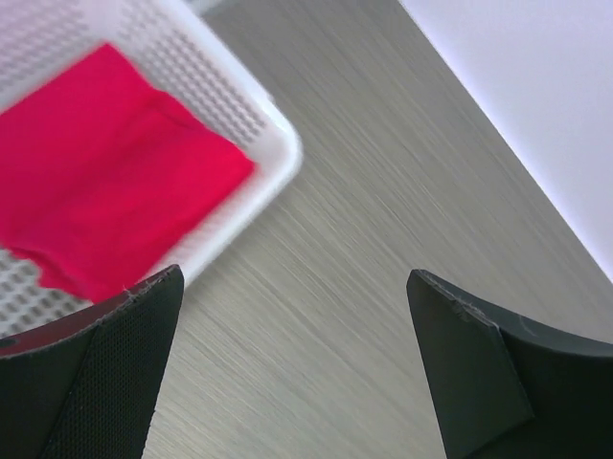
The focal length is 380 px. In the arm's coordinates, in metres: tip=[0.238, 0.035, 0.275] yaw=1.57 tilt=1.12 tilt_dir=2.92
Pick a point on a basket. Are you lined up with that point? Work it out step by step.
Basket: at (45, 33)
Spot straight below the gripper: (194, 295)
Error right in the image ≈ -0.149 m
Error up in the image ≈ 0.231 m
Image right, in the arm's axes = (cos(yaw), sin(yaw)) = (cos(1.57), sin(1.57)) = (0.001, 1.000)
Image up, in the arm's axes = (-sin(yaw), cos(yaw)) = (-1.000, 0.001)
Move = error right · image right + error up · image up = -0.149 · (0.001, 1.000) + 0.231 · (-1.000, 0.001) = (-0.231, -0.149) m
Goal = tip + move = (0.238, 0.035) + (-0.231, -0.149) = (0.007, -0.114) m
Distance to move = √((-0.231)² + (-0.149)²) = 0.275 m
Lined up (within 0.02 m)? 0.275 ≥ 0.02, so no
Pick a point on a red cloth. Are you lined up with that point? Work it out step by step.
Red cloth: at (111, 172)
Spot straight below the gripper: (194, 295)
Error right in the image ≈ -0.084 m
Error up in the image ≈ 0.105 m
Image right, in the arm's axes = (cos(yaw), sin(yaw)) = (cos(1.57), sin(1.57)) = (0.001, 1.000)
Image up, in the arm's axes = (-sin(yaw), cos(yaw)) = (-1.000, 0.001)
Move = error right · image right + error up · image up = -0.084 · (0.001, 1.000) + 0.105 · (-1.000, 0.001) = (-0.105, -0.084) m
Goal = tip + move = (0.238, 0.035) + (-0.105, -0.084) = (0.133, -0.049) m
Distance to move = √((-0.105)² + (-0.084)²) = 0.134 m
Lined up (within 0.02 m)? 0.134 ≥ 0.02, so no
